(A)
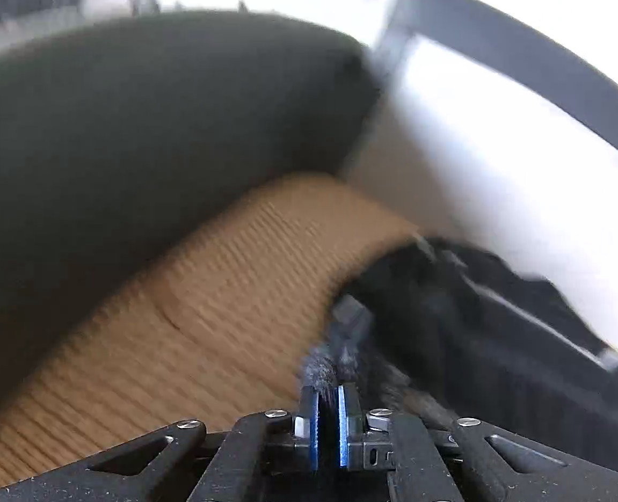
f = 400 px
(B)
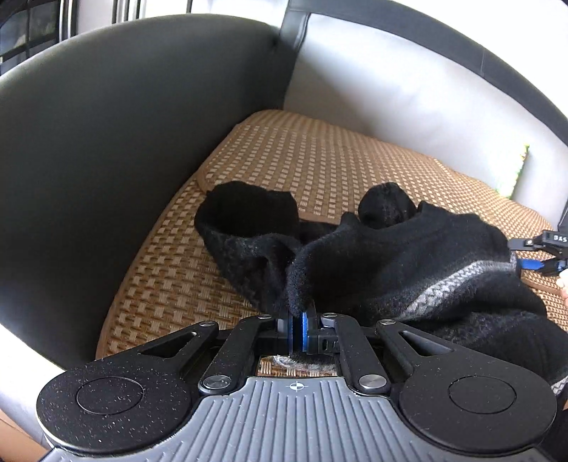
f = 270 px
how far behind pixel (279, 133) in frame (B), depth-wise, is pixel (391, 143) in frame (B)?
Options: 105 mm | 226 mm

226 mm

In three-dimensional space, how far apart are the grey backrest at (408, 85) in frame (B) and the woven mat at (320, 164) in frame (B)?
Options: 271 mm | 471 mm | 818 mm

471 mm

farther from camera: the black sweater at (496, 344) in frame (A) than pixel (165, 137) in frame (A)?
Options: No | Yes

Yes

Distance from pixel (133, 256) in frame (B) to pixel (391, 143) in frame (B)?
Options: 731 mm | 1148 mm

731 mm

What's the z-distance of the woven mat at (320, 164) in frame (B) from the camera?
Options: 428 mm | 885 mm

428 mm

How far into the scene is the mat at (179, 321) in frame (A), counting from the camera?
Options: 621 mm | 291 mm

291 mm

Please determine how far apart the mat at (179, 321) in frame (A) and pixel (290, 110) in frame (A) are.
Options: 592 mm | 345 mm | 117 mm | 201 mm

345 mm

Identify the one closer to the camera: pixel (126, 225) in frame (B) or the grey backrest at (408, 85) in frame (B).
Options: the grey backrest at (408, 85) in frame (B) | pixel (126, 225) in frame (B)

pixel (126, 225) in frame (B)

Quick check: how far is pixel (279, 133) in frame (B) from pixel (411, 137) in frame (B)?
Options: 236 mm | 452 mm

452 mm

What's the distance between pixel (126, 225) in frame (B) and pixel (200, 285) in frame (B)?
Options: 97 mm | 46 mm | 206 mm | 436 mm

97 mm

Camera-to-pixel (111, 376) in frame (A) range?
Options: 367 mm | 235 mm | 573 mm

235 mm

